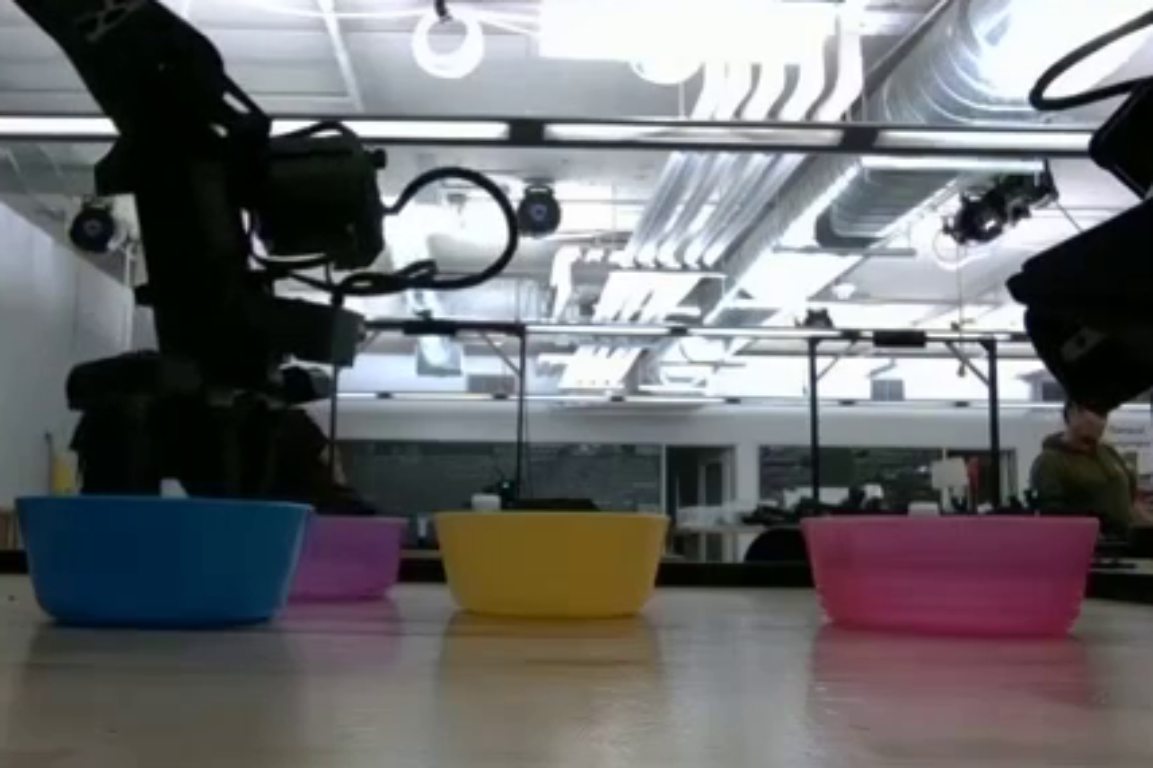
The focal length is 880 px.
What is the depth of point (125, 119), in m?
0.49
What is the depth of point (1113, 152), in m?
0.40
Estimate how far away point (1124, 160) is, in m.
0.39
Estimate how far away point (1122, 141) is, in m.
0.39
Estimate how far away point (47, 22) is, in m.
0.48
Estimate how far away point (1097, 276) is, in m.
0.33
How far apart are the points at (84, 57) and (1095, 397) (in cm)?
53.7
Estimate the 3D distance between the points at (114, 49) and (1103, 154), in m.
0.48
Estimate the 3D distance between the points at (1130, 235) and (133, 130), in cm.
48.0
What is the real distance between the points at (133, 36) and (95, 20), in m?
0.02
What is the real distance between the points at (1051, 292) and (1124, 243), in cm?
3.0
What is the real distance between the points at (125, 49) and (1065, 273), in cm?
45.1
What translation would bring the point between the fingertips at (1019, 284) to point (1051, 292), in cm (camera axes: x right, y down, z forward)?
0.9, 0.4, -0.6
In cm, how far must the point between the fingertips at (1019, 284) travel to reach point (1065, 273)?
1.5
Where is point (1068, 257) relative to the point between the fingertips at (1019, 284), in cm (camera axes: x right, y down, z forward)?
1.4, -0.9, -0.8
